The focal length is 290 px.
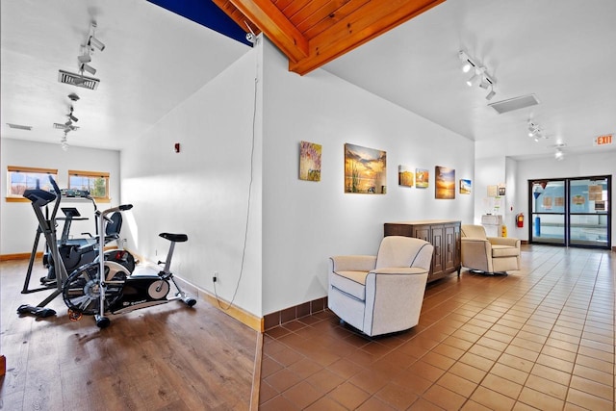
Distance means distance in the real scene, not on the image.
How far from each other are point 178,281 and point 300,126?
124 inches

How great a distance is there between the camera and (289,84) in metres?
3.23

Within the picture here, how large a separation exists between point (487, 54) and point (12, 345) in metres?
5.70

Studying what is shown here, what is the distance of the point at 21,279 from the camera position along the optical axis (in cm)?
499

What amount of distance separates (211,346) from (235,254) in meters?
1.02

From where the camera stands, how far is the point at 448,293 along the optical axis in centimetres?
438

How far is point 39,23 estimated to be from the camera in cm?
271

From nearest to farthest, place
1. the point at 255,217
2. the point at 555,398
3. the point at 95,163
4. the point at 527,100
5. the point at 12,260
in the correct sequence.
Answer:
the point at 555,398, the point at 255,217, the point at 527,100, the point at 12,260, the point at 95,163

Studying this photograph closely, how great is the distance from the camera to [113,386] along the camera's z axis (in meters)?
2.09

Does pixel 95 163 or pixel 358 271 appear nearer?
pixel 358 271

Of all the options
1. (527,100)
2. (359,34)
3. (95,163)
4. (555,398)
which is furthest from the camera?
(95,163)

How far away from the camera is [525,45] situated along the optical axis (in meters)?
3.05

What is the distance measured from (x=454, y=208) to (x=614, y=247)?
644 cm

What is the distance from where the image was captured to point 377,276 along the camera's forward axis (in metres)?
2.72

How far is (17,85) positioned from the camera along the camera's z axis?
404cm

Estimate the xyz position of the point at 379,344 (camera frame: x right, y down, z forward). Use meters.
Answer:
(0.69, 1.33, 2.74)

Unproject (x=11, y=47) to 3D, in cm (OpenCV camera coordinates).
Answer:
(-322, -171, 310)

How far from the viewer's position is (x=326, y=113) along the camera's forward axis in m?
3.65

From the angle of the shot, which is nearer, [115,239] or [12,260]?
[115,239]

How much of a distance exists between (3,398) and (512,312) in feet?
16.1

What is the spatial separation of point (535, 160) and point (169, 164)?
11516 mm

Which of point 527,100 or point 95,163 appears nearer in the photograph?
point 527,100

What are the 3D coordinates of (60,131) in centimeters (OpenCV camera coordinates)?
(-558, -167, 645)
